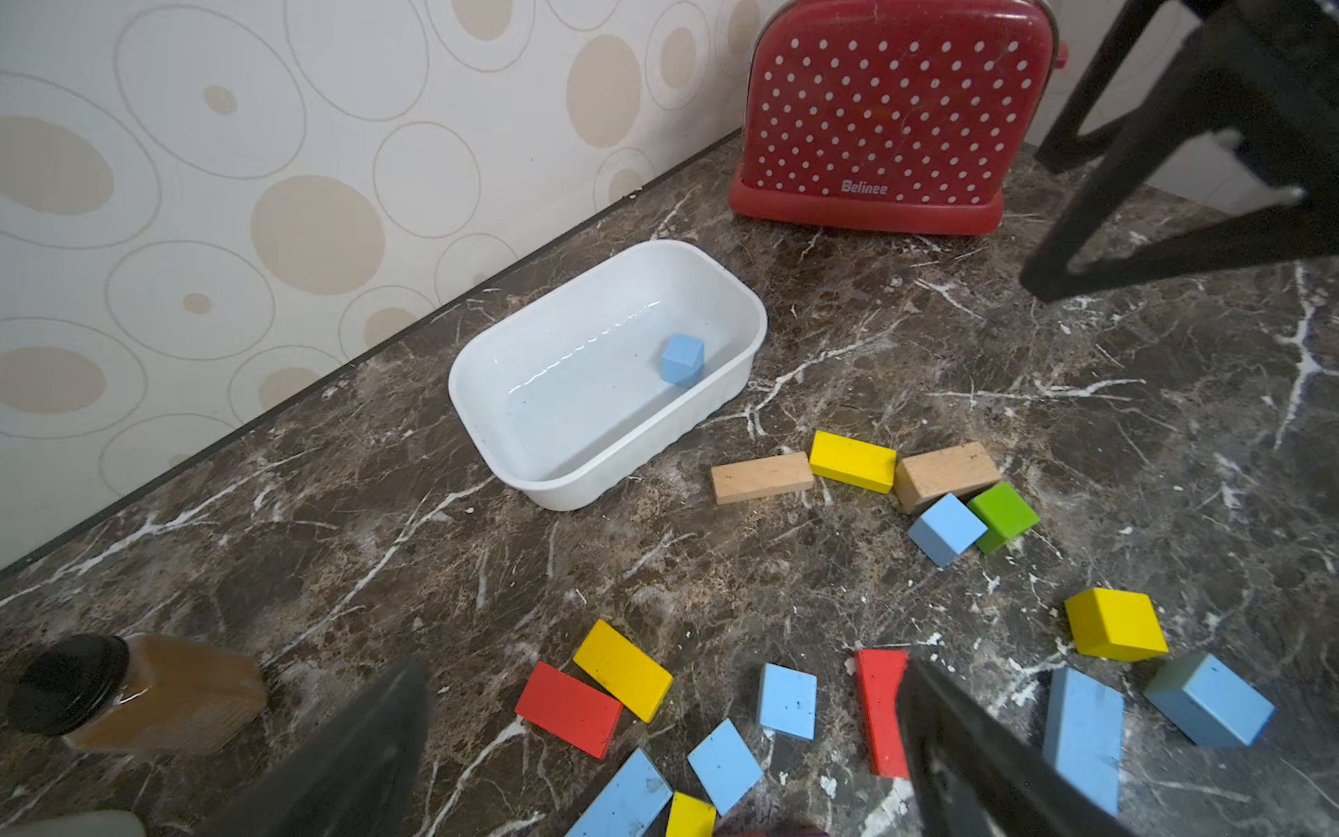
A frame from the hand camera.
Of the two, the yellow bar @ 630,675 and the white tub, the one nearest the camera is the yellow bar.
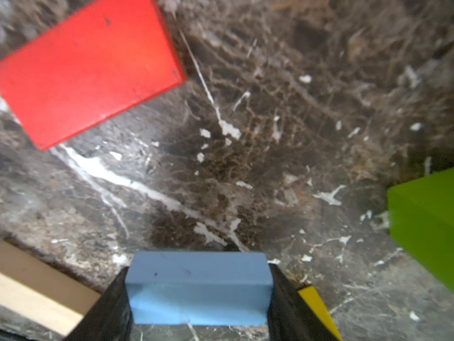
Of the two, the yellow block @ 309,293 and the blue block @ 195,287, the one nearest the camera is the blue block.
